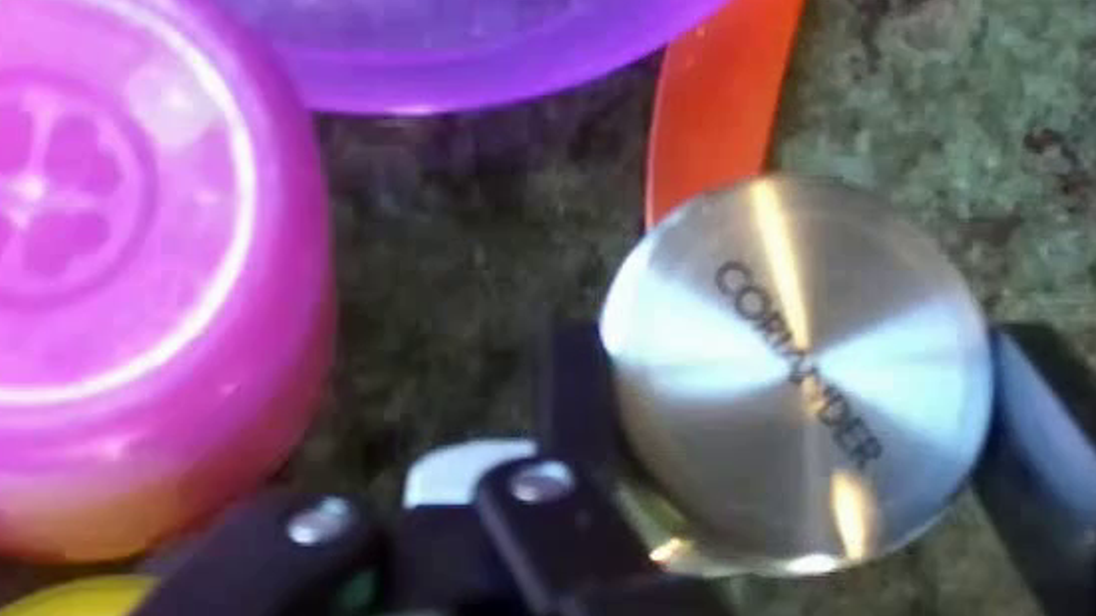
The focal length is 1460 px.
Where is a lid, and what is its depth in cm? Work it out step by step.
Location: (790, 320)
Edge pixels: (741, 186), (865, 557)
Apparent size = √((865 - 741)² + (557 - 186)²) = 391 px
Physical size ≈ 4.3 cm
Distance = focal length × physical size / apparent size = 1460 × 4.3 / 391 = 16.1 cm
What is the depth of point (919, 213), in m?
0.28
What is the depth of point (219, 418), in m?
0.15
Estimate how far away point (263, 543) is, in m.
0.12
